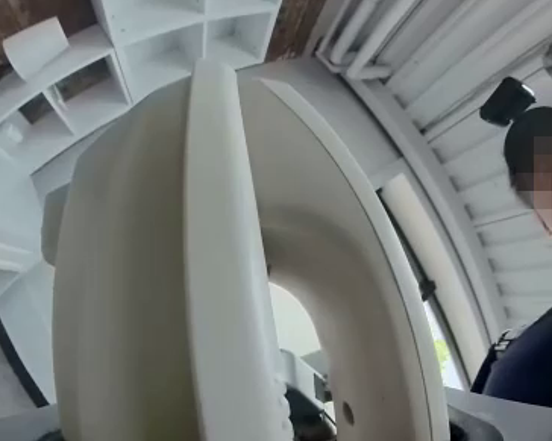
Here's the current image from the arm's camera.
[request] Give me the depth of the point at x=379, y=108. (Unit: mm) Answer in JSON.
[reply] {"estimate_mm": 1592}
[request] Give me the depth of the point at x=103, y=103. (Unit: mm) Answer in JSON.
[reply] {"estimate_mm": 806}
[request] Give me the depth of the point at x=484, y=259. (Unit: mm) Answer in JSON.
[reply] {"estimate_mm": 1442}
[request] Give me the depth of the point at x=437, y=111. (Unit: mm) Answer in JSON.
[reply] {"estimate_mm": 1454}
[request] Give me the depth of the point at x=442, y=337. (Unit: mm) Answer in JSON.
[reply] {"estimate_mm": 1588}
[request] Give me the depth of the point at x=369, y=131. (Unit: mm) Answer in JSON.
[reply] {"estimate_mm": 1632}
